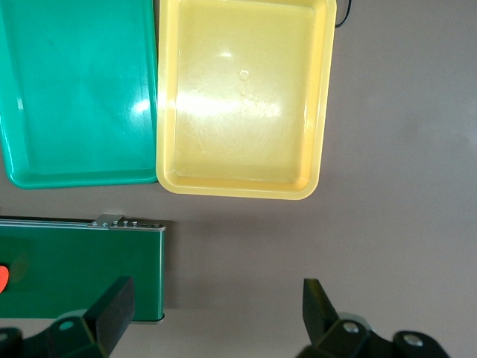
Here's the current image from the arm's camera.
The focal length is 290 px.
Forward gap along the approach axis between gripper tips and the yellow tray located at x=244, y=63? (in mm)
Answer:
~329 mm
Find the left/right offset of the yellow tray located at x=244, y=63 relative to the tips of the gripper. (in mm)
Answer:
right 20 mm
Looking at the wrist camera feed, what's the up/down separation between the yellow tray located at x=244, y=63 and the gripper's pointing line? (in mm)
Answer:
up 212 mm
